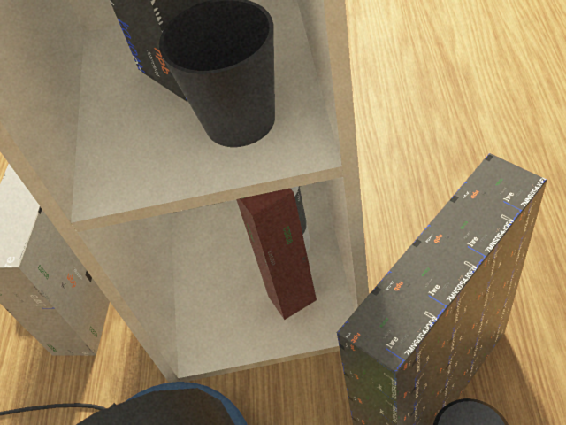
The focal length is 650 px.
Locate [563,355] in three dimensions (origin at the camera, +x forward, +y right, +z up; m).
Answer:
(0.701, 0.302, -0.154)

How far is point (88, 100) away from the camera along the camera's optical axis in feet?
1.905

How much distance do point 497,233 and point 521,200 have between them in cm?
3.7

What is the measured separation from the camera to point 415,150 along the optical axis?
0.902m

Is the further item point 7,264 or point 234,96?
point 7,264

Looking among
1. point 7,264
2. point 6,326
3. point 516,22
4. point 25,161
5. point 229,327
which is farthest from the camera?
point 516,22

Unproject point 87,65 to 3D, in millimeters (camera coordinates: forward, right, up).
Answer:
(611, -184, 137)

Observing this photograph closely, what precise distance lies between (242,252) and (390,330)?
39.5 cm

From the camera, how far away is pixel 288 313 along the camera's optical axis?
75.6cm

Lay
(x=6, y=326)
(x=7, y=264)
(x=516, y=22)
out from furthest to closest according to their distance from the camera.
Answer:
(x=516, y=22) > (x=6, y=326) > (x=7, y=264)

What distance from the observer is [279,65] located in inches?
22.49

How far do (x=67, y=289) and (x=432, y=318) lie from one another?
0.432 meters

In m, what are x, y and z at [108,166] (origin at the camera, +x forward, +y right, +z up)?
(0.528, -0.142, 0.037)

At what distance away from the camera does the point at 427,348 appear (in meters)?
0.470

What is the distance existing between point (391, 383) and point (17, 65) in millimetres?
344

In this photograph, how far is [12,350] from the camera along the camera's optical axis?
2.642 feet

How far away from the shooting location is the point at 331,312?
0.758 m

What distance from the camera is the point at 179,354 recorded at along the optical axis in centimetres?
75.4

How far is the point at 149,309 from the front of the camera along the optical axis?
672mm

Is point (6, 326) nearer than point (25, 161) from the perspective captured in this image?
No

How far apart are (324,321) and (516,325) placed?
0.216 meters

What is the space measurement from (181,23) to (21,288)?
0.334 m

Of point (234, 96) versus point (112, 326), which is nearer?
point (234, 96)
